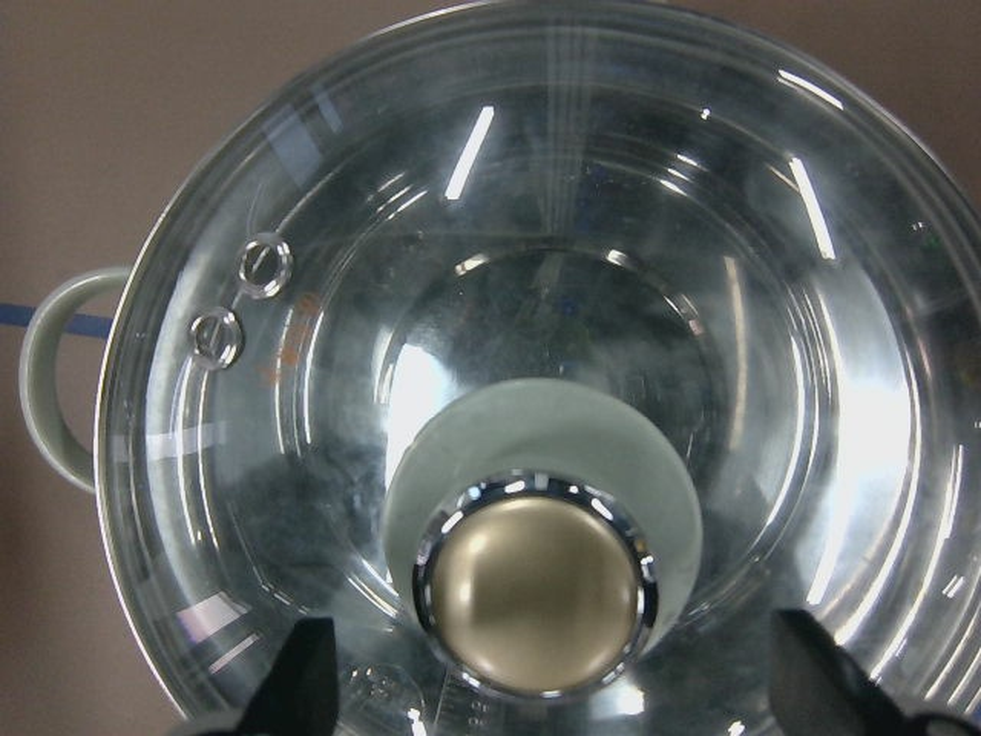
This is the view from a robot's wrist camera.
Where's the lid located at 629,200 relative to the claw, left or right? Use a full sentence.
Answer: Relative to my fingers, the lid located at 629,200 is on my right.
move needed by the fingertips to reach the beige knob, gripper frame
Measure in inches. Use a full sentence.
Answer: Reaching the beige knob means the fingers travel 0.2 inches to the left, 1.0 inches up and 1.4 inches back.
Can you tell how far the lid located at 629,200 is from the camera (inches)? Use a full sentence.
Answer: The lid located at 629,200 has a depth from the camera of 9.4 inches.
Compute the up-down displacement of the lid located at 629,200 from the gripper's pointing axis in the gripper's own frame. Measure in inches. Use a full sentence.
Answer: For the arm to point straight at the lid located at 629,200, its up/down shift in the gripper's own frame is 4.2 inches up.
